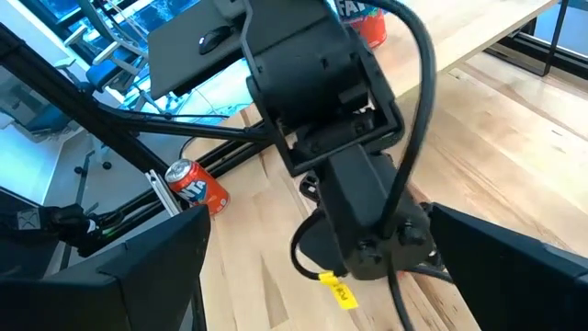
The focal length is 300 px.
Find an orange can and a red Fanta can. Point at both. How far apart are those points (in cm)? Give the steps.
Orange can: at (193, 183), depth ~ 53.8 cm
Red Fanta can: at (360, 15), depth ~ 43.3 cm
Offset in the image plane ~ 37.7 cm
Depth offset = 53.8 - 43.3 = 10.5 cm
Straight-line distance = sqrt(offset in the image plane**2 + depth offset**2) = sqrt(37.7**2 + 10.5**2) = 39.1 cm
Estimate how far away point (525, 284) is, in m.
0.070
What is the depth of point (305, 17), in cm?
18.8
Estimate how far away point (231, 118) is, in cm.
79.8
